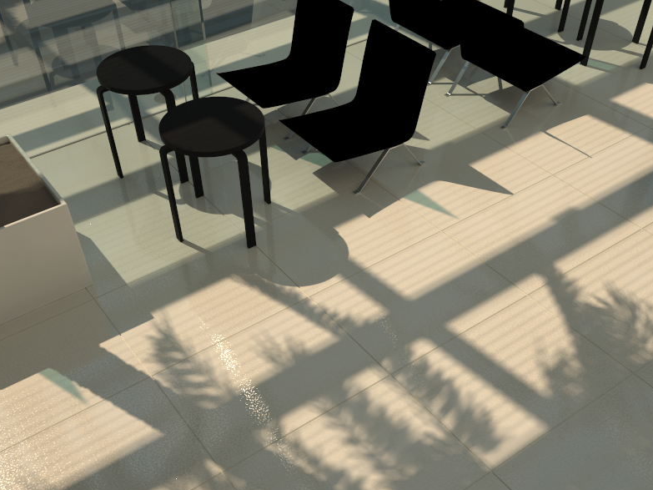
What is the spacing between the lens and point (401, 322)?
450cm

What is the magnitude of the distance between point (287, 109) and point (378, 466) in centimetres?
370

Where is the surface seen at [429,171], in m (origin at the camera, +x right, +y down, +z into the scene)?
(0.79, -0.55, 5.77)

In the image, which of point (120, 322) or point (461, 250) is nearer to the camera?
point (120, 322)

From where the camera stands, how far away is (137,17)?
5977mm

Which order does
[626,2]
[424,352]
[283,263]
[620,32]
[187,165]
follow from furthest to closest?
[626,2] > [620,32] > [187,165] > [283,263] > [424,352]

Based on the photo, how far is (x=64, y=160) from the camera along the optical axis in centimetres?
595

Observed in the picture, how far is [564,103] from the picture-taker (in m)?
6.55

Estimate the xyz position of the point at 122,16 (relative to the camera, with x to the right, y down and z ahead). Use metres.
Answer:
(-1.58, -1.74, 5.90)

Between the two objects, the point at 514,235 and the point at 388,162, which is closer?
the point at 514,235

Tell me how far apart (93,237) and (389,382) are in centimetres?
243

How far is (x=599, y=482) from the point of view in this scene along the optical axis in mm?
3600

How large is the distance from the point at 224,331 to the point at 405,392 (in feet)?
3.89

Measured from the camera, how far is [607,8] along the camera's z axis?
802cm

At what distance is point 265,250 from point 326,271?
1.55ft

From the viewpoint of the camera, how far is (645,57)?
6.93 metres

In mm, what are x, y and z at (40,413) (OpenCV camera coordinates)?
(-1610, 940, 3967)

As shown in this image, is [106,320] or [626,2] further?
[626,2]

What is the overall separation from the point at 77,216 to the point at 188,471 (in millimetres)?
2462

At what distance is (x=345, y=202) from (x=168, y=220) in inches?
51.1

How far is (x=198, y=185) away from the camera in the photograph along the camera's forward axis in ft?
18.0

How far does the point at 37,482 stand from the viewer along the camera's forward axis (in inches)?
142

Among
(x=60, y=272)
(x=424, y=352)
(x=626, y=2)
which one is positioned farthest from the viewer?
(x=626, y=2)
